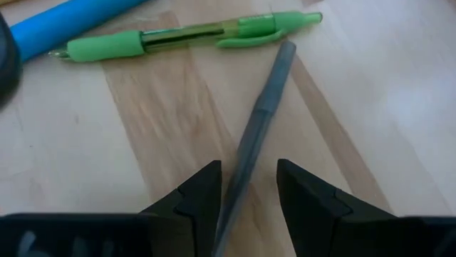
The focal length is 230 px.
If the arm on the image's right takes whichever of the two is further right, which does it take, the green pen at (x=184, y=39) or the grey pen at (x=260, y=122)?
the grey pen
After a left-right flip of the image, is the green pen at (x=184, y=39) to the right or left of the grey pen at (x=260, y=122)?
right
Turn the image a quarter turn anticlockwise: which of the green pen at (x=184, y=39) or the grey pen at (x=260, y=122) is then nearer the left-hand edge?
the green pen
